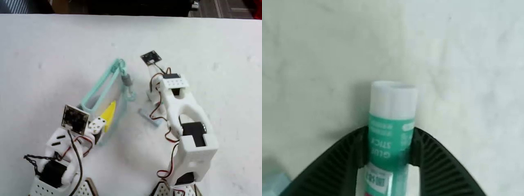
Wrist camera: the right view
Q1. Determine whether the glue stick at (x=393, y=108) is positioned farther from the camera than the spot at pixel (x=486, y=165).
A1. no

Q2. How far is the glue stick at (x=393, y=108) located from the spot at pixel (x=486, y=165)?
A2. It comes to 71 mm.

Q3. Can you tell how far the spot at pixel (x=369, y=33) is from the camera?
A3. 125 mm from the camera.

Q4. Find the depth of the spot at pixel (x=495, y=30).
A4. Maybe 132 mm.

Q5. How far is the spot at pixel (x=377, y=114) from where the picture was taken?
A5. 123 mm or so.

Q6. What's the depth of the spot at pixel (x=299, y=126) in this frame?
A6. Around 133 mm.

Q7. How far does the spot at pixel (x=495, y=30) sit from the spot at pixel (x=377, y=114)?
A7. Roughly 74 mm.

